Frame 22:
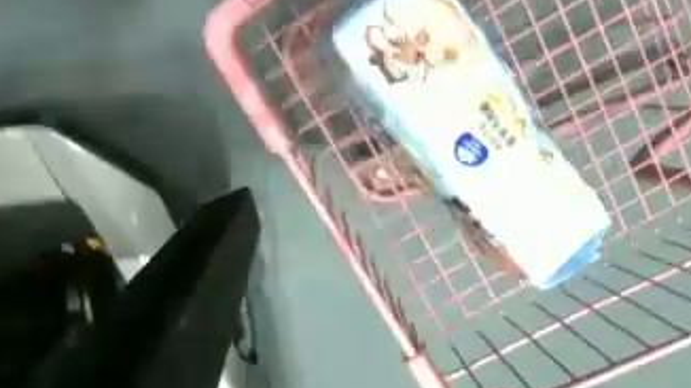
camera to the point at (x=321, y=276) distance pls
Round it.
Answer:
Estimated at 112 centimetres.
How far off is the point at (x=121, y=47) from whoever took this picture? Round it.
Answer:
Depth: 104 centimetres.
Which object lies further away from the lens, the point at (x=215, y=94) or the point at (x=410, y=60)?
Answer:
The point at (x=215, y=94) sits farther back.
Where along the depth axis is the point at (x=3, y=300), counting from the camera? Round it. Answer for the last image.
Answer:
Around 97 centimetres.
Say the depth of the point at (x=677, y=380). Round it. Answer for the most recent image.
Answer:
Around 125 centimetres.
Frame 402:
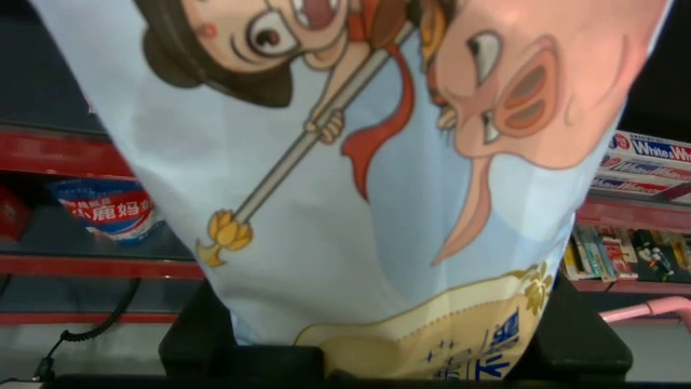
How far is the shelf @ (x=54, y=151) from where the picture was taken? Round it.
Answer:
Roughly 34 centimetres from the viewpoint.
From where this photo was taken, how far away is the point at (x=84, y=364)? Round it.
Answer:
It's about 96 centimetres away.
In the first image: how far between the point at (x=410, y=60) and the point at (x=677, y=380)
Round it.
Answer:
It comes to 113 centimetres.
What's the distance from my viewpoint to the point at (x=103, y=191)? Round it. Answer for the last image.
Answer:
The depth is 58 centimetres.
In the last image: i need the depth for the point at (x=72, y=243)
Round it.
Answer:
67 centimetres, roughly.
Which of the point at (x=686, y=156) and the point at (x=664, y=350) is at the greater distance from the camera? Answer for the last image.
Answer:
It would be the point at (x=664, y=350).
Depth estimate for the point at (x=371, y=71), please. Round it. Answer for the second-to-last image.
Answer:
The camera is 41 centimetres from the point at (x=371, y=71).
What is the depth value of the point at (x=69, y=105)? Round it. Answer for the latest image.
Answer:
Close to 35 centimetres.
